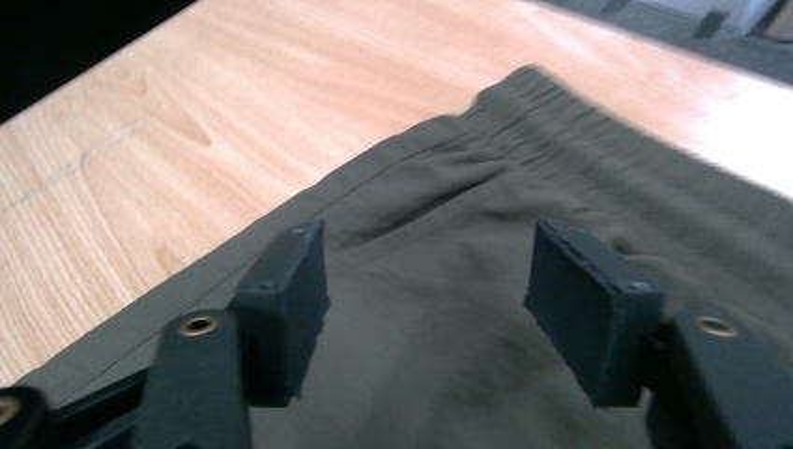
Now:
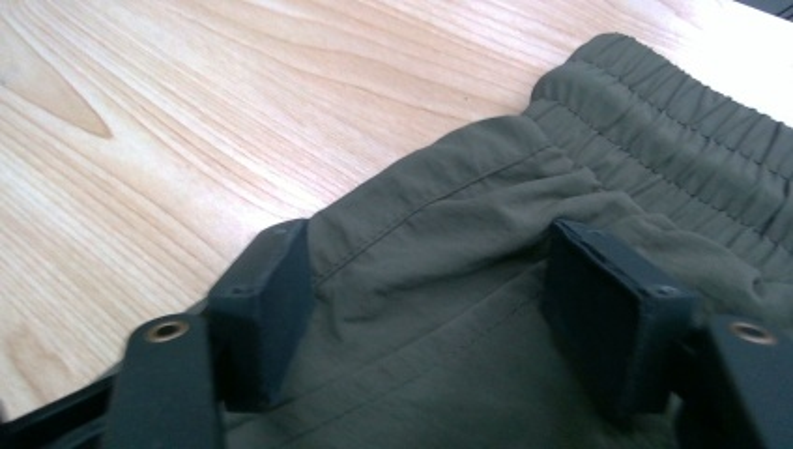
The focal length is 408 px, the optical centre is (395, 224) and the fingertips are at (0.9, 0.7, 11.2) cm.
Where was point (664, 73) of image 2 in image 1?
[556, 91]
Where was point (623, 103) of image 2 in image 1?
[524, 109]
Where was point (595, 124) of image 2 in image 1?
[504, 121]
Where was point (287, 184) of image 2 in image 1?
[310, 169]
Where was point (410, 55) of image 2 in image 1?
[396, 87]
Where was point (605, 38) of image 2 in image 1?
[522, 72]
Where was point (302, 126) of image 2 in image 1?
[322, 135]
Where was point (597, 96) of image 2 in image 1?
[508, 104]
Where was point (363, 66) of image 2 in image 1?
[364, 96]
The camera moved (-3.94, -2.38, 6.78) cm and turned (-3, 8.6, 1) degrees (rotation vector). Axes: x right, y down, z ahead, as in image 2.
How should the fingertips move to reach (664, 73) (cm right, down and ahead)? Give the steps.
In image 1: (556, 91)
Lens distortion: small
Without the rotation = (556, 91) rotated by (3, -8.6, -1) degrees = (489, 71)
Shift in x = 489 − 664 = -175 px
Pixels from centre = 489 − 395 = 94 px
Depth = (focal length × move right − pixels from centre × move ahead) / shift = (408 × (-3.94) − 94 × 6.78) / (-175) = (-1607.52 − 637.32) / (-175) = -2244.84 / (-175) = 12.8 cm
Right of the camera = (x − centre x) × depth / focal length = (664 − 395) × 12.8 / 408 = 8.4 cm
Down from the camera = (y − centre y) × depth / focal length = (73 − 224) × 12.8 / 408 = -4.7 cm
From the fingertips = (right, down, depth) − fingertips = (8.4, -4.7, 12.8) − (0.9, 0.7, 11.2) = (7.5, -5.4, 1.6) cm
Is that point where the fingertips would close? no
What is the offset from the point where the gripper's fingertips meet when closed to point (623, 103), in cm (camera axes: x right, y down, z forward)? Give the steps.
In image 1: (524, 109)
Lens distortion: small
Without the rotation = (524, 109) rotated by (3, -8.6, -1) degrees = (459, 88)
Shift in x = 459 − 623 = -164 px
Pixels from centre = 459 − 395 = 64 px
Depth = (focal length × move right − pixels from centre × move ahead) / shift = (408 × (-3.94) − 64 × 6.78) / (-164) = (-1607.52 − 433.92) / (-164) = -2041.44 / (-164) = 12.4 cm
Right of the camera = (x − centre x) × depth / focal length = (623 − 395) × 12.4 / 408 = 6.9 cm
Down from the camera = (y − centre y) × depth / focal length = (103 − 224) × 12.4 / 408 = -3.7 cm
From the fingertips = (right, down, depth) − fingertips = (6.9, -3.7, 12.4) − (0.9, 0.7, 11.2) = (6.0, -4.4, 1.2) cm
Is that point where the fingertips would close? no
